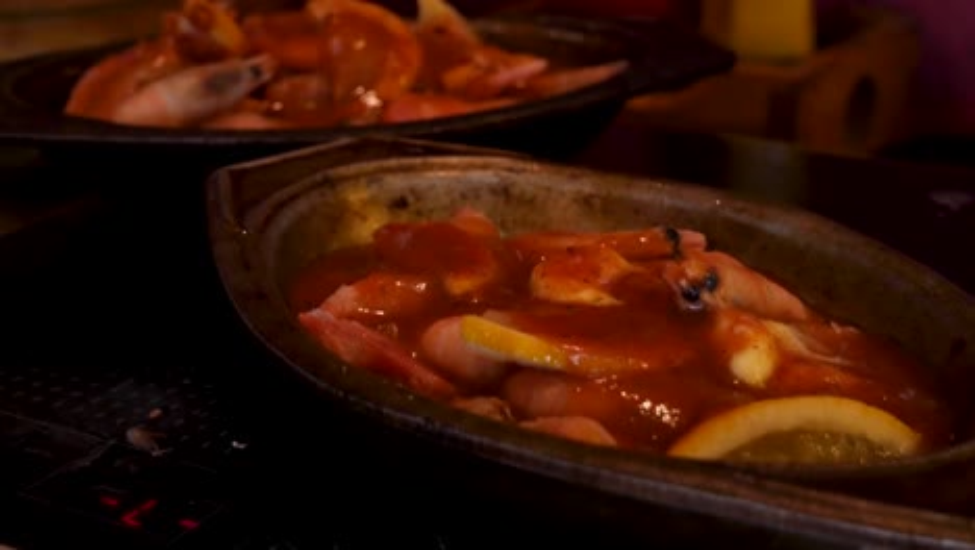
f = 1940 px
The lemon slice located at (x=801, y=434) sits 39.9 centimetres from the camera.
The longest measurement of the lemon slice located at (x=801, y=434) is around 5.1 centimetres.
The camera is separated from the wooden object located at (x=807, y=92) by 90.9 centimetres.
